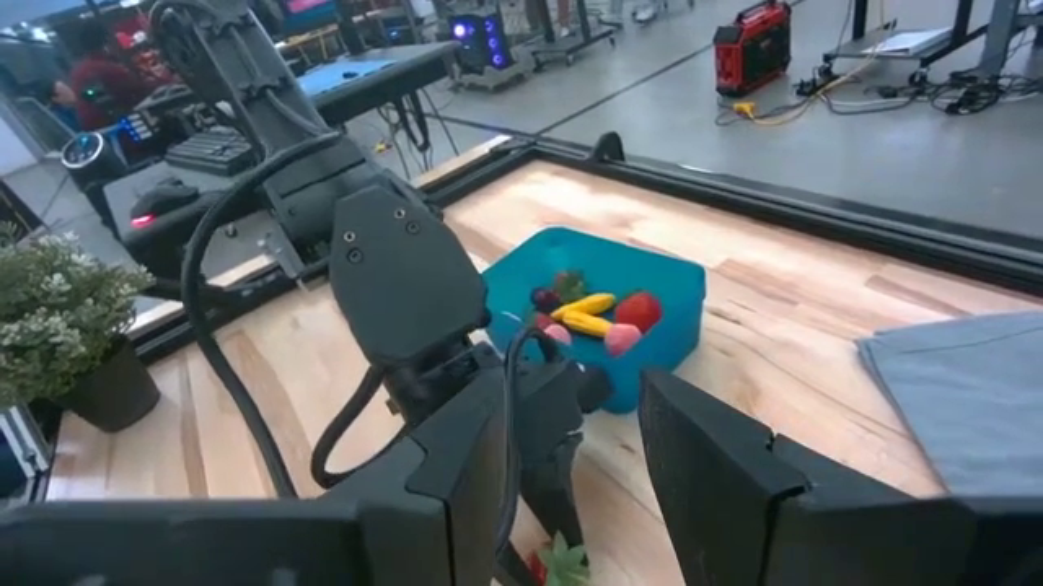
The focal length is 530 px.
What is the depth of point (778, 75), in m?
3.372
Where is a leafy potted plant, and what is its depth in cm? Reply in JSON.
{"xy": [70, 363], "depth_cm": 47.2}
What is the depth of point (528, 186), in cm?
79.7
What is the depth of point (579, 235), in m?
0.506
